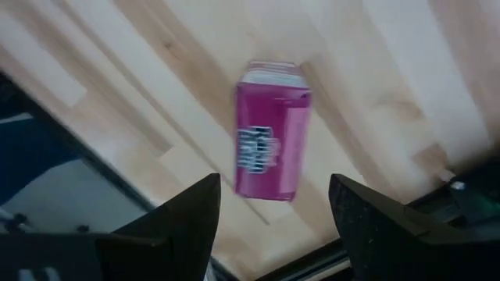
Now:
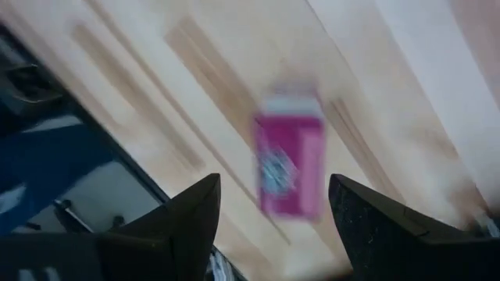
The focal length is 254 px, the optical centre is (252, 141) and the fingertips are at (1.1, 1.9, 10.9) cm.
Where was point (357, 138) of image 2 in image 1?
[329, 105]
